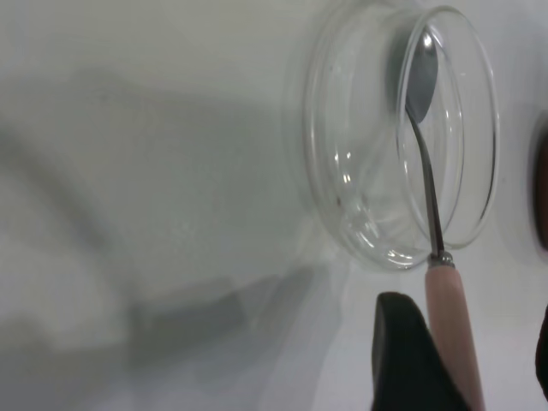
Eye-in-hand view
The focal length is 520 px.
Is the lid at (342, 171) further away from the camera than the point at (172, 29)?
Yes
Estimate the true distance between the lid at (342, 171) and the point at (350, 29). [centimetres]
Approximately 4.6 centimetres
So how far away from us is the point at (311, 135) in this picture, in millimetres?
Approximately 155 millimetres
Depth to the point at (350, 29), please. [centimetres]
Approximately 16.9 centimetres
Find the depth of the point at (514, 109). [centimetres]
Approximately 27.8 centimetres
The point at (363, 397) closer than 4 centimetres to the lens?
No
